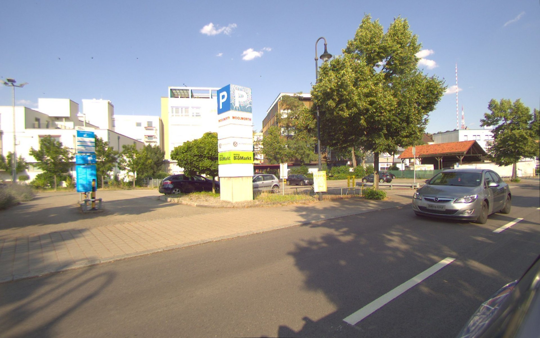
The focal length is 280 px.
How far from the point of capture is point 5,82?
809 inches

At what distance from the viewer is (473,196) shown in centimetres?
746

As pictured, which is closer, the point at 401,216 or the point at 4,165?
the point at 401,216

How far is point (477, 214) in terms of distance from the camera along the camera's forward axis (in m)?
7.21

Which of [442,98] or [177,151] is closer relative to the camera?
[442,98]

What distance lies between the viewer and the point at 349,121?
14.0m

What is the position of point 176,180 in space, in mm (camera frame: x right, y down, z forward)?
(-5505, 840, 17104)

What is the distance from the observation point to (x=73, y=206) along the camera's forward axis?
12.4 m

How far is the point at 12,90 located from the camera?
67.2 feet

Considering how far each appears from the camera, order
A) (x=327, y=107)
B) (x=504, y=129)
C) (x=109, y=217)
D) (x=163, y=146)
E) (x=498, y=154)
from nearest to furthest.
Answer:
(x=109, y=217), (x=327, y=107), (x=498, y=154), (x=504, y=129), (x=163, y=146)

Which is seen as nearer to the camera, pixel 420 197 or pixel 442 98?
pixel 420 197

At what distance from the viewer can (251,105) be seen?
11504 millimetres

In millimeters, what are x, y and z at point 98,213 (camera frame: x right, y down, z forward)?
(-5570, 1537, 9270)

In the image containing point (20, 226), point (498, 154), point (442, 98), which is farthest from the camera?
point (498, 154)

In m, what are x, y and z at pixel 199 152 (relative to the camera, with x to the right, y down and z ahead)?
(-3.34, -0.63, 13.92)

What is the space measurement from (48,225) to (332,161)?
214 ft

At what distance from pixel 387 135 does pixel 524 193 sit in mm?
9998

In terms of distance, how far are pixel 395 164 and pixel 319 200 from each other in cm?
7277

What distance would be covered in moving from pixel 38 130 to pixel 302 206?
50.4m

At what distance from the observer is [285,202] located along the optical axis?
11141 millimetres

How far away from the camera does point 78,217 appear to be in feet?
28.0

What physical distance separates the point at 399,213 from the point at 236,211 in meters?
5.21

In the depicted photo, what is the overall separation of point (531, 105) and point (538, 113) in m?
0.93
